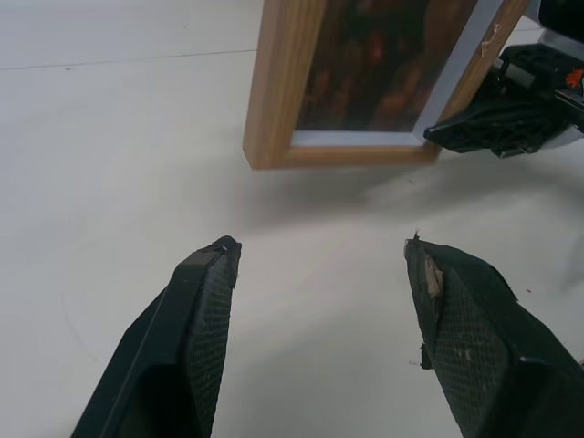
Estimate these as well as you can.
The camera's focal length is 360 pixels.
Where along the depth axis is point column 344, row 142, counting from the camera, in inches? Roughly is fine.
roughly 7 inches
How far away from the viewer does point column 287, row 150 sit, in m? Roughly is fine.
roughly 0.18 metres
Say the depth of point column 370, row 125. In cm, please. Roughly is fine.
roughly 19 centimetres
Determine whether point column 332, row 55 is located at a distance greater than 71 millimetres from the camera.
yes
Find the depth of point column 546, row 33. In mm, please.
roughly 198 millimetres
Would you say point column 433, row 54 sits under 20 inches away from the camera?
yes
